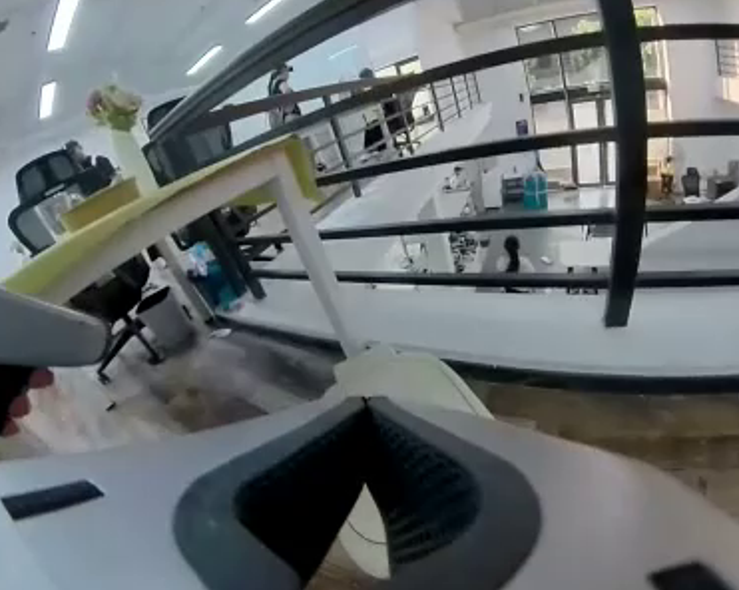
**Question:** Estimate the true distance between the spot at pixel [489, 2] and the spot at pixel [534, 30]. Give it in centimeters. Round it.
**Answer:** About 108 centimeters.

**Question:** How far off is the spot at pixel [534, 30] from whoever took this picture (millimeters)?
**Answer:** The depth is 4105 millimeters.

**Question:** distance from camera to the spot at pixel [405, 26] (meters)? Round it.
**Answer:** It's roughly 3.83 meters from the lens.

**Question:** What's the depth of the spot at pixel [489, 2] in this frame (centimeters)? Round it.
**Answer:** Looks like 405 centimeters.

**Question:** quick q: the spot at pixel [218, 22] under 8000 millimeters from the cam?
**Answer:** yes

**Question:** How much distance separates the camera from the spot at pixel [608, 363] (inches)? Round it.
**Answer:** The depth is 24 inches.

